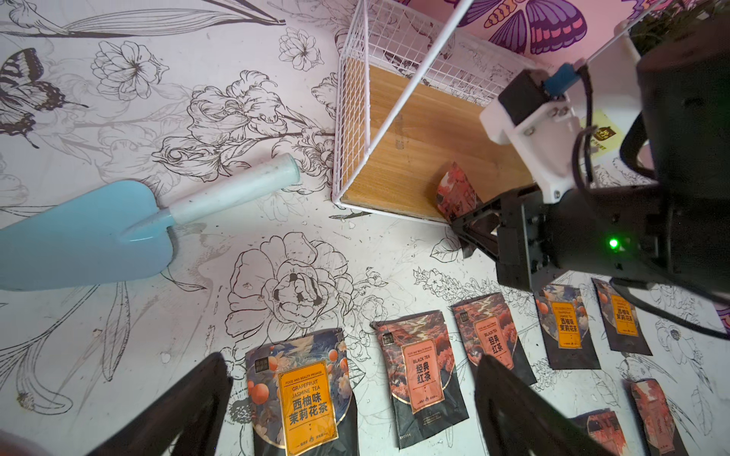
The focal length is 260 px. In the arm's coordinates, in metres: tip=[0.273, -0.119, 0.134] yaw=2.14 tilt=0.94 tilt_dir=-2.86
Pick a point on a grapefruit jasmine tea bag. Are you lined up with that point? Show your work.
Grapefruit jasmine tea bag: at (306, 399)
Spot straight below the gripper: (298, 356)
Error right in the picture: about 0.008 m
Error up in the picture: about -0.026 m
Picture right, in the arm's axes = (cos(yaw), sin(yaw)) = (cos(2.14), sin(2.14)) = (-0.539, 0.842)
Picture up, in the arm's axes = (-sin(yaw), cos(yaw)) = (-0.842, -0.539)
Move = error right * picture right + error up * picture up = 0.008 * (-0.539, 0.842) + (-0.026) * (-0.842, -0.539) = (0.018, 0.021) m
Target = tip + move = (0.273, -0.119) + (0.018, 0.021) = (0.291, -0.098) m
Distance to move = sqrt(0.018^2 + 0.021^2) = 0.028 m
Lined up (within 0.02 m)? 0.028 >= 0.02, so no
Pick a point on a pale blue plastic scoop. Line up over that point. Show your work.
Pale blue plastic scoop: at (86, 232)
Spot straight below the gripper: (298, 356)
Error right in the picture: about -0.152 m
Error up in the picture: about 0.075 m
Picture right, in the arm's axes = (cos(yaw), sin(yaw)) = (cos(2.14), sin(2.14)) = (-0.539, 0.842)
Picture up, in the arm's axes = (-sin(yaw), cos(yaw)) = (-0.842, -0.539)
Move = error right * picture right + error up * picture up = -0.152 * (-0.539, 0.842) + 0.075 * (-0.842, -0.539) = (0.019, -0.168) m
Target = tip + move = (0.273, -0.119) + (0.019, -0.168) = (0.292, -0.287) m
Distance to move = sqrt(0.019^2 + (-0.168)^2) = 0.169 m
Lined up already (within 0.02 m)? 0.169 >= 0.02, so no
